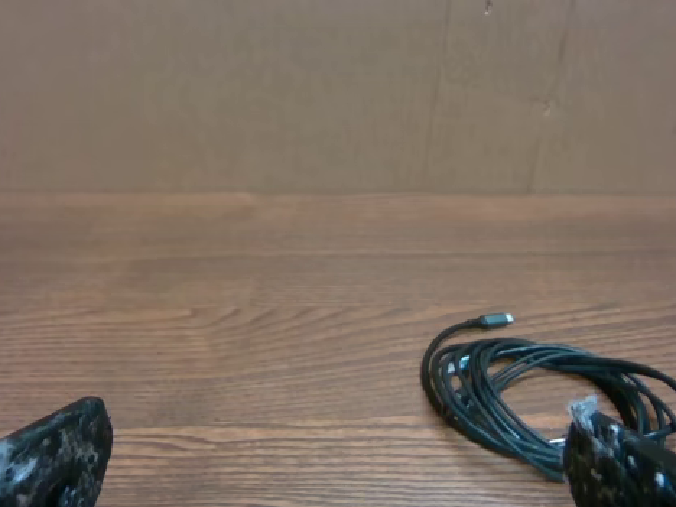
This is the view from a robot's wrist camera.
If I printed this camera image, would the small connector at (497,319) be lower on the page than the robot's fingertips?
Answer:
no
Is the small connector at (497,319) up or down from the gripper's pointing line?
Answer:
down
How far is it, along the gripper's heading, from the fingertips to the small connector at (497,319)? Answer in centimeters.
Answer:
24.9
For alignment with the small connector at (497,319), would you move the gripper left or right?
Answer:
right
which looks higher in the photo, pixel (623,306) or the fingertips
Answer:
pixel (623,306)
